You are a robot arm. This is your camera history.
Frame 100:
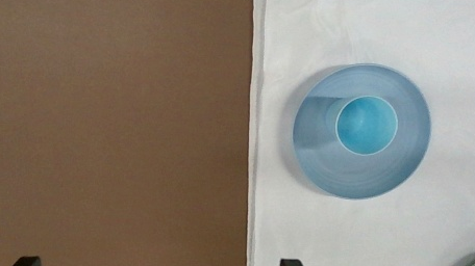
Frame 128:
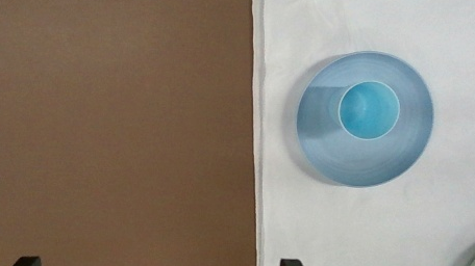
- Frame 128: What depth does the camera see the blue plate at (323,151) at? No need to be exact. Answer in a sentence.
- I'd say 60 centimetres.
